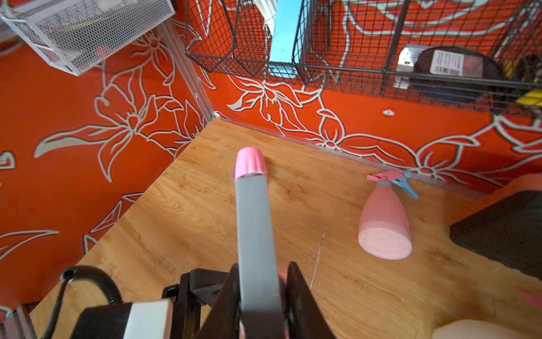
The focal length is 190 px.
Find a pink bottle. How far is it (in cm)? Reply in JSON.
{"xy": [384, 223], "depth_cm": 32.8}
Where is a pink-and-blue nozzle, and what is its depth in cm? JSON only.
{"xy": [393, 178], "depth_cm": 44.6}
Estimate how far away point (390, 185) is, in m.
0.426
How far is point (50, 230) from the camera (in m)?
0.495
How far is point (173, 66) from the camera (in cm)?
63.8
